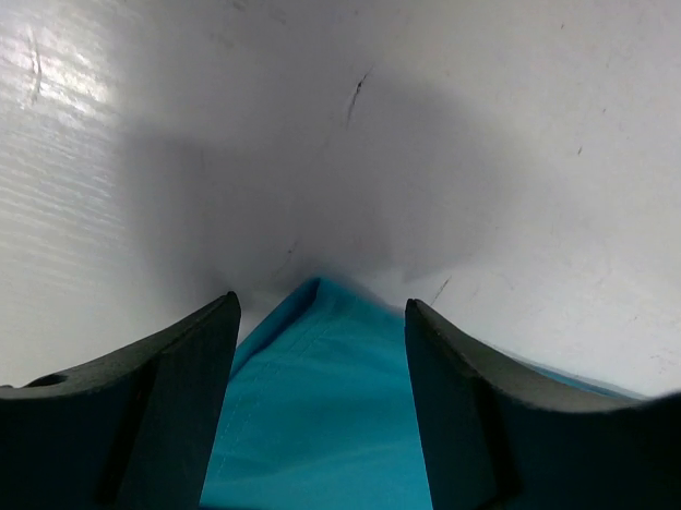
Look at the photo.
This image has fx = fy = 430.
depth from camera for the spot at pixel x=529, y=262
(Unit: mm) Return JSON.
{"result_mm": 171}
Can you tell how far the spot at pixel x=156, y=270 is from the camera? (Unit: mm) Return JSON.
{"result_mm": 136}
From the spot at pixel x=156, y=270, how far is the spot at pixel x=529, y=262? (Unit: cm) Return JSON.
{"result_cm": 13.9}
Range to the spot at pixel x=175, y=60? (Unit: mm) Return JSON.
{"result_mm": 101}
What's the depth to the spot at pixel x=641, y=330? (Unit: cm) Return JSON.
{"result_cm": 22.2}
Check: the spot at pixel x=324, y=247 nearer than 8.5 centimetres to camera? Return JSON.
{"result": false}
